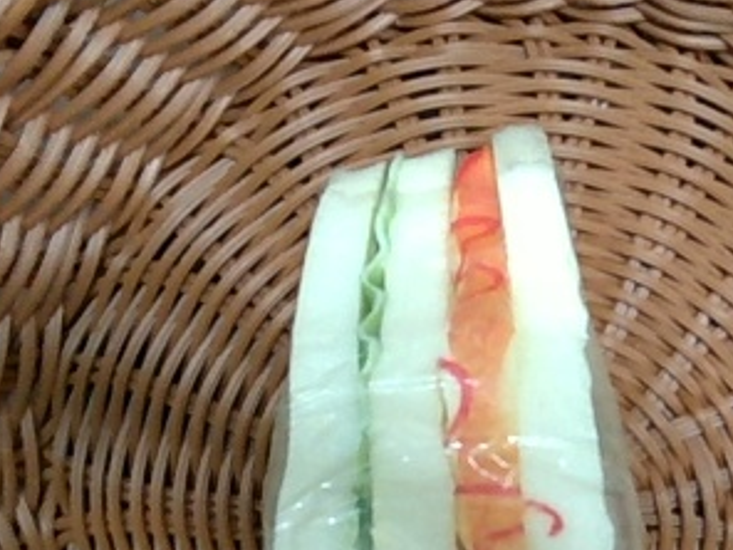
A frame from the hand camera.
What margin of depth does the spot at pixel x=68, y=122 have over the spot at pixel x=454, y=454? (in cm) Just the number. 6.5
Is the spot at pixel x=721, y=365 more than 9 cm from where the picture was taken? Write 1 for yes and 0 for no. 1
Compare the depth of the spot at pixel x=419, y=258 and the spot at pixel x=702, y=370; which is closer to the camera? spot at pixel x=419, y=258
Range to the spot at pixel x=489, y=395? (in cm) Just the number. 14.1
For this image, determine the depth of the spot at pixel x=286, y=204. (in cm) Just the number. 21.6
